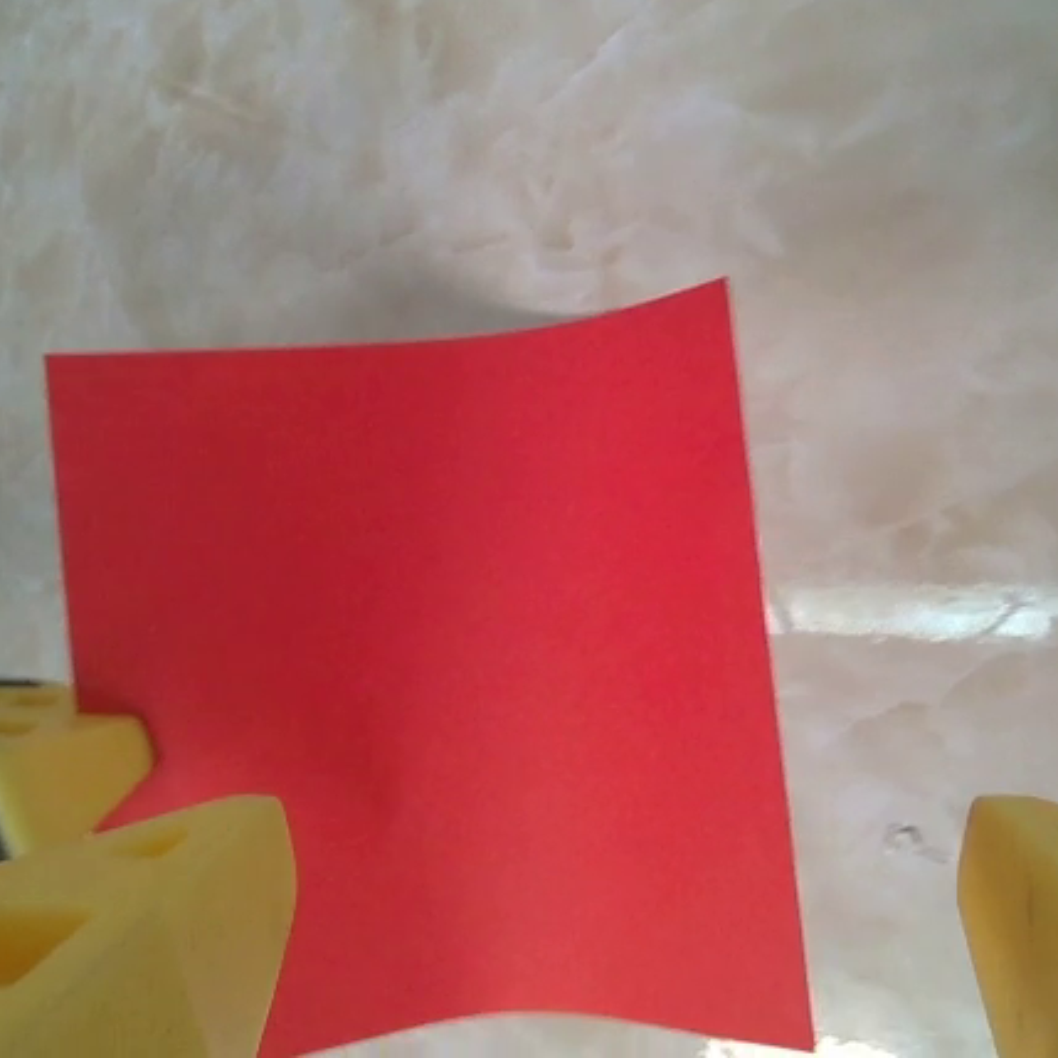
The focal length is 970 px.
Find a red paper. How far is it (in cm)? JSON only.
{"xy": [420, 590], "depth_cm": 26.2}
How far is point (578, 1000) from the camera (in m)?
0.26
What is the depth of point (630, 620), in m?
0.26
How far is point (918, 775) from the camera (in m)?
0.21
